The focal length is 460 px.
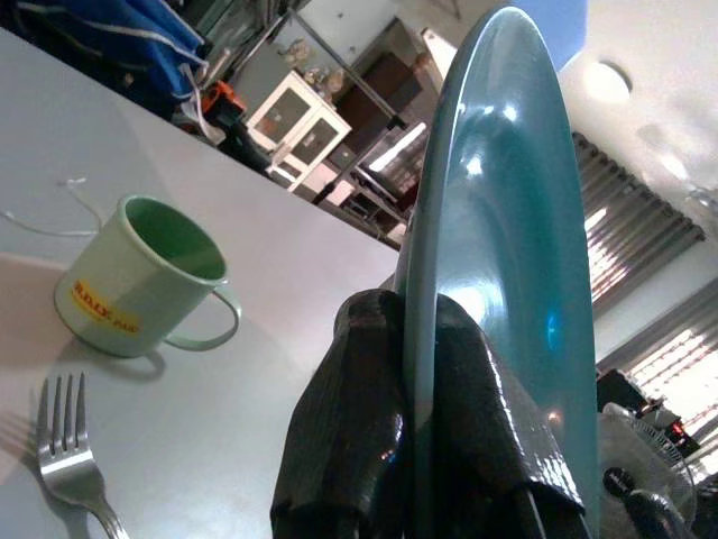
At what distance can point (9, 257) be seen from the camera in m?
0.283

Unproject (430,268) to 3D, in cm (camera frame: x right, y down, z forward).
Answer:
(1.0, 0.0, 7.2)

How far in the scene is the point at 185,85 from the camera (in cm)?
79.7

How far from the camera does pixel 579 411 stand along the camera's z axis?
8.19 inches

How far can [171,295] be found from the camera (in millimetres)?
283

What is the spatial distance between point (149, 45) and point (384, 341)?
821mm

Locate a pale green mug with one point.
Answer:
(141, 282)

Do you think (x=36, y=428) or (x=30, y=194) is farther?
(x=30, y=194)

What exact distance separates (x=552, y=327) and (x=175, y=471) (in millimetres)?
227

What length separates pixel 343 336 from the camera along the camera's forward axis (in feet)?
0.226

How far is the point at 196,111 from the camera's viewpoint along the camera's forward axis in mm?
834

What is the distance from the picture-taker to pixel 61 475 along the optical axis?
213 millimetres

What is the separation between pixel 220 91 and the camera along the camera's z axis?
0.893 m

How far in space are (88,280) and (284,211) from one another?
0.586 metres

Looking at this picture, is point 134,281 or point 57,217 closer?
point 134,281

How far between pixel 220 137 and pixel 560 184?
0.799m

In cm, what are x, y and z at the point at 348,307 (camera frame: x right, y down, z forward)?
(-0.3, 0.6, 7.6)

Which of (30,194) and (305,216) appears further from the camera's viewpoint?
(305,216)

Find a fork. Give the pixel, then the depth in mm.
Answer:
(73,456), 222 mm
